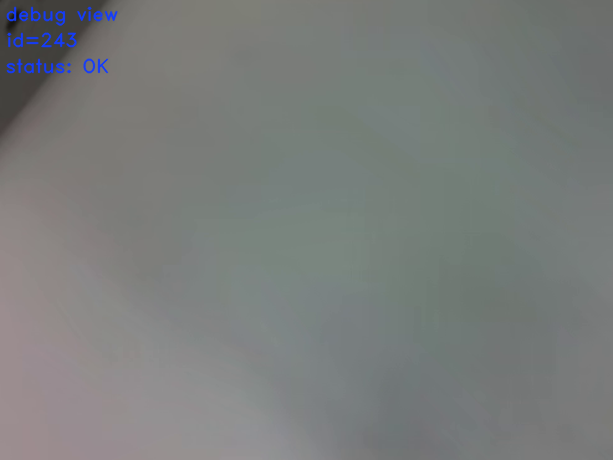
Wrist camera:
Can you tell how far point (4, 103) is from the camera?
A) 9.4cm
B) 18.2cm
B
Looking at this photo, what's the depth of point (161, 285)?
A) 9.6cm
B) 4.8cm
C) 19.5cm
C
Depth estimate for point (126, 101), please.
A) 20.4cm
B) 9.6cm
A
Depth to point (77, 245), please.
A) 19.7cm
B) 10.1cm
A
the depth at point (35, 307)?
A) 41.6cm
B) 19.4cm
B
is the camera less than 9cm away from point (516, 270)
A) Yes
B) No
B
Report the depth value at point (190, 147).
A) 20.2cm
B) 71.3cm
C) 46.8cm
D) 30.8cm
A
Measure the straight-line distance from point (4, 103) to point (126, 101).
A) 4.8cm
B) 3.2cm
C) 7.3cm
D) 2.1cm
B
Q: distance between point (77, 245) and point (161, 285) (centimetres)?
2.4cm
